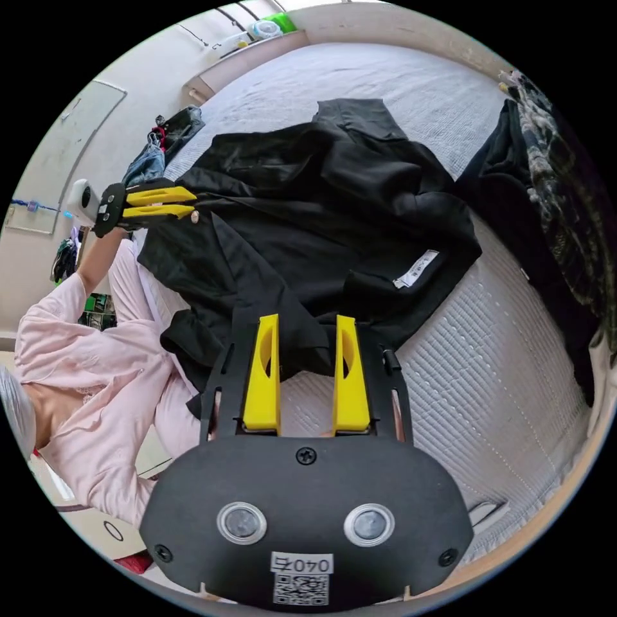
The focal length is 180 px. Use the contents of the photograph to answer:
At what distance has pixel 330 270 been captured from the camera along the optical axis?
0.704 ft

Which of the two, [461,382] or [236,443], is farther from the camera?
[461,382]

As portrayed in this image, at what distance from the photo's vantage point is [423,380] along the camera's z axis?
0.18m

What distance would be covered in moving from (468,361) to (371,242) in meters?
0.19

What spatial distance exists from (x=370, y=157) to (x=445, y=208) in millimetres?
110

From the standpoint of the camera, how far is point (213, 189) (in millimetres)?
285

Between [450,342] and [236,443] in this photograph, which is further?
[450,342]

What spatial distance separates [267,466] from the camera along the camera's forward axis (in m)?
0.04

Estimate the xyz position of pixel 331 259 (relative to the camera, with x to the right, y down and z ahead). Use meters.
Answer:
(0.027, -0.068, 0.216)

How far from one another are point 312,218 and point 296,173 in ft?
0.27

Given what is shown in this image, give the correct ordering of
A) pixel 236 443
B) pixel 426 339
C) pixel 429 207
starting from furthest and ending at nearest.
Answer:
pixel 426 339 → pixel 429 207 → pixel 236 443

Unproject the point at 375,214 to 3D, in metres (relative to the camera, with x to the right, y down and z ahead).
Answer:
(0.073, -0.113, 0.176)

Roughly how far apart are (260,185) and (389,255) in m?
0.23

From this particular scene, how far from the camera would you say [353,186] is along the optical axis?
16.5cm

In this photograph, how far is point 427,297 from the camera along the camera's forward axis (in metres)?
0.17

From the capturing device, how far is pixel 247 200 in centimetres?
25.0

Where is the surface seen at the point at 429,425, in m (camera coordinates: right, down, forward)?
(0.147, 0.136, 0.171)

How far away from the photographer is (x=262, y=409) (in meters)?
0.06

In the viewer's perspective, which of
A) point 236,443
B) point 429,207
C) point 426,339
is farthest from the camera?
point 426,339

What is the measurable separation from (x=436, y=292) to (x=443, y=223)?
0.08 metres

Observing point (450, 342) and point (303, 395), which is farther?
point (303, 395)

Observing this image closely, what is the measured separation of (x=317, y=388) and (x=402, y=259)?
0.19 m

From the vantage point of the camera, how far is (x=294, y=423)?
0.23 meters
